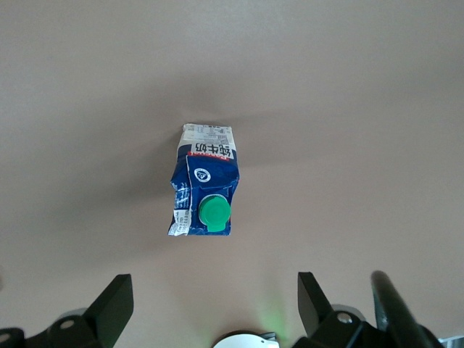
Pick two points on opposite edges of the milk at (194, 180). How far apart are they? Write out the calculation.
Actual size ≈ 6.8 cm
Endpoints: (171, 179), (238, 182)
Size in pixels = √((238 − 171)² + (182 − 179)²) = 67 px
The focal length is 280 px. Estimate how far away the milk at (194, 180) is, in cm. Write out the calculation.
Distance = focal length × actual size / size in pixels = 280 × 6.8 / 67 = 28.4 cm
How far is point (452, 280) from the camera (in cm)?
65.1
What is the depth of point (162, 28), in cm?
38.7
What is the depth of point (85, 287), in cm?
55.5
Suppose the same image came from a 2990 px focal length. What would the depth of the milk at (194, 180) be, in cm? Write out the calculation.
Distance = focal length × actual size / size in pixels = 2990 × 6.8 / 67 = 303.5 cm
